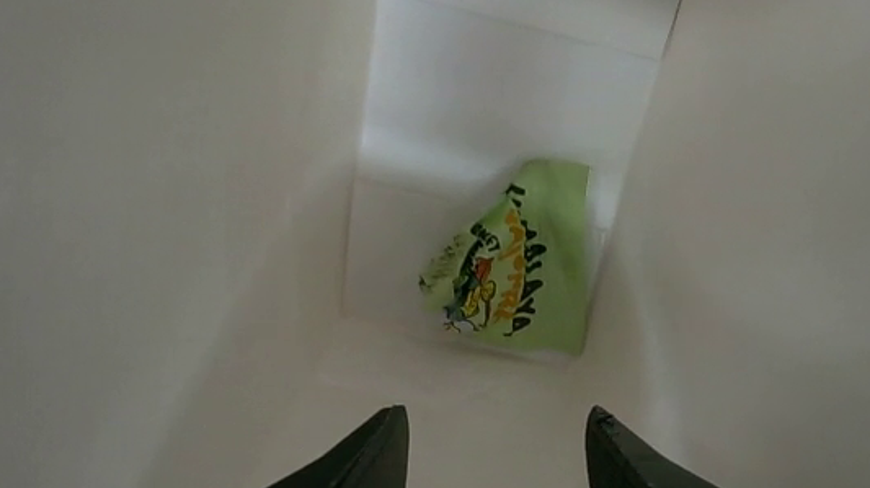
0.2 meters forward along the gripper axis — would that still leave it short of the green snack packet? Format: JSON

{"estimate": false}

